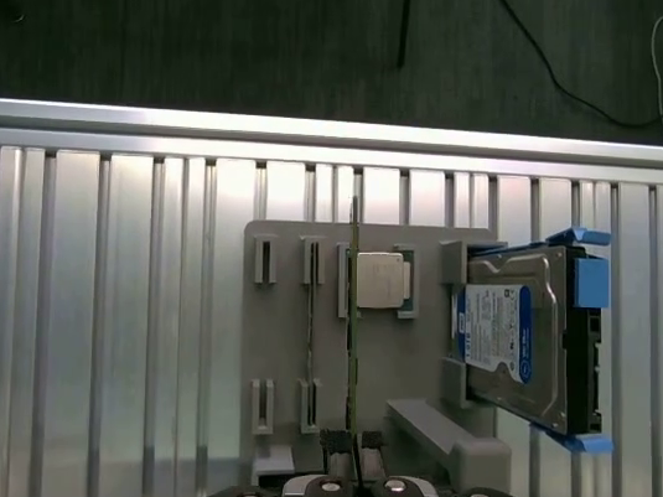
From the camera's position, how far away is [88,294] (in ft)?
1.195

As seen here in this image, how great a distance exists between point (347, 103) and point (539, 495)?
1.065 meters

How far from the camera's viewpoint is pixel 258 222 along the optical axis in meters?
0.384

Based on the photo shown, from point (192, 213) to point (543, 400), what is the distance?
278mm

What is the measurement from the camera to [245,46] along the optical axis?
1249 mm

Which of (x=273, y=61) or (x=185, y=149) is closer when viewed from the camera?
(x=185, y=149)

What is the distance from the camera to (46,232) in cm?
36.4

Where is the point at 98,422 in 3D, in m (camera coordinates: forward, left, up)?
(0.359, 0.175, -0.130)

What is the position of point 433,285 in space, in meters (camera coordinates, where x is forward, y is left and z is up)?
(0.401, -0.083, -0.031)

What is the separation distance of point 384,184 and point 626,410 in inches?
11.75

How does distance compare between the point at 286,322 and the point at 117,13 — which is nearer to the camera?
the point at 286,322

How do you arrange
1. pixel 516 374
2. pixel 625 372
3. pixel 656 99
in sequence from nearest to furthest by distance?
pixel 516 374, pixel 625 372, pixel 656 99

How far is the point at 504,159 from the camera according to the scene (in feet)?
1.420

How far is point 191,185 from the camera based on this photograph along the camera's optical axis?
15.14 inches

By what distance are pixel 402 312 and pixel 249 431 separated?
15.0cm

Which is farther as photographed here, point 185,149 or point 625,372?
point 625,372

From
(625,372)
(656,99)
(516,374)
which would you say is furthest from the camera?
(656,99)

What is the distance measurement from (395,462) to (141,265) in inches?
9.93

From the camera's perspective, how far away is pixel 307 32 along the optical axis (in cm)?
128.3

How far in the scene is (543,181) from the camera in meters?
0.435

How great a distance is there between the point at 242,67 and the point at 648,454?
115.4 cm

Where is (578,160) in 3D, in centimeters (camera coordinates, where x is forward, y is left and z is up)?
(44.6, -22.5, 8.0)

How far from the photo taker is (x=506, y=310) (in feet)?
1.032
